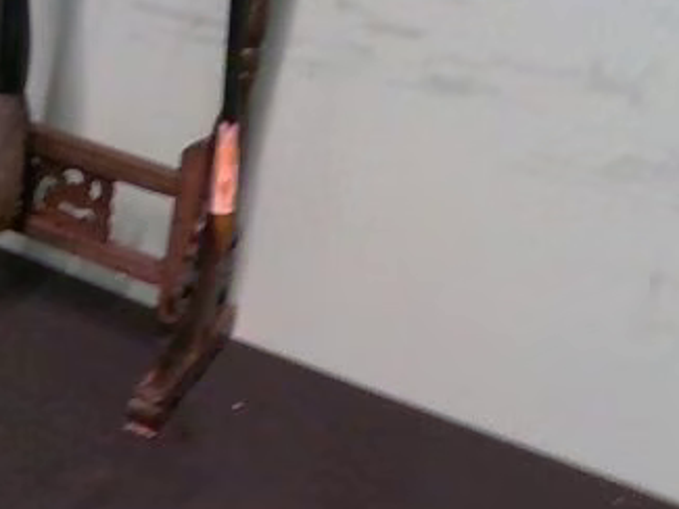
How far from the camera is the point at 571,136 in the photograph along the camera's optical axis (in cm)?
35.9

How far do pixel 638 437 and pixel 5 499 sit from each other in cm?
28.8

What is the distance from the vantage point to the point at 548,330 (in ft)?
1.288

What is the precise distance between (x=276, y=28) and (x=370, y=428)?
0.193 metres

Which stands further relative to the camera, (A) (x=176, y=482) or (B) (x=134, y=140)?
(B) (x=134, y=140)

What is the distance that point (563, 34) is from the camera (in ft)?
1.136

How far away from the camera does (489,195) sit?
0.378 m

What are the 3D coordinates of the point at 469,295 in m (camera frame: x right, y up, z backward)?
(0.060, -0.020, -0.398)

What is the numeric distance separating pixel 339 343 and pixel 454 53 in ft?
0.503

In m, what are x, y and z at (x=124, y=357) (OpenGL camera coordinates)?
(-0.109, -0.052, -0.406)

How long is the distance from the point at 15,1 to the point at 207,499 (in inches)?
8.59

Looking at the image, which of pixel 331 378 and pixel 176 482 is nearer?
pixel 176 482

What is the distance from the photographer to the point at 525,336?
0.397 meters

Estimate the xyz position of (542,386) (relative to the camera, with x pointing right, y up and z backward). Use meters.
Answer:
(0.096, -0.065, -0.404)

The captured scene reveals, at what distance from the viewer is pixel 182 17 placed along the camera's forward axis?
38.9 cm

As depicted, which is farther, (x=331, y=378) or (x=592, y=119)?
(x=331, y=378)

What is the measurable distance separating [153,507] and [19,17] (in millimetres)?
207

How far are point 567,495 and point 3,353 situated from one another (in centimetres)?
28.0

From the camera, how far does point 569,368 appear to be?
396mm

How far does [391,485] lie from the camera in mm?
370

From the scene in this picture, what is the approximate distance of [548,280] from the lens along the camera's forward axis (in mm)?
384
